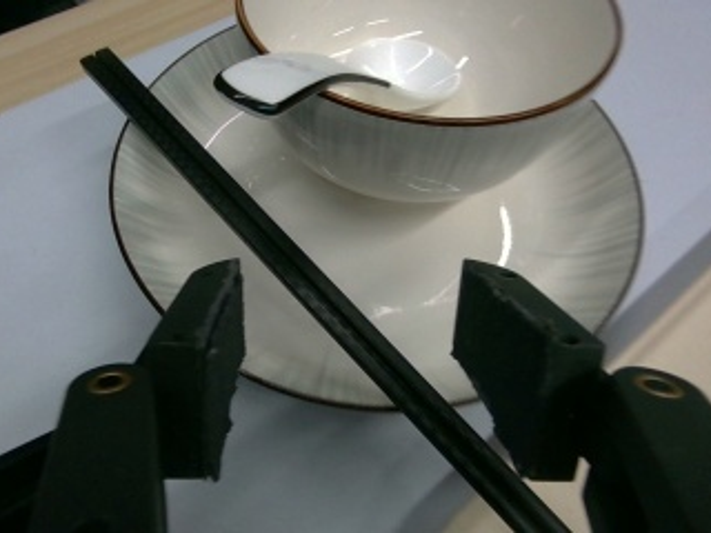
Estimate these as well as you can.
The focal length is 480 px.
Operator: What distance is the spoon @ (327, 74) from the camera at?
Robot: 114 mm
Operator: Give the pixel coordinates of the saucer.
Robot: (549, 223)
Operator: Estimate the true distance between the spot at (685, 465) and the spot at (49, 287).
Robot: 185 mm
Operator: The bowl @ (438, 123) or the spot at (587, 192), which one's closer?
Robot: the bowl @ (438, 123)
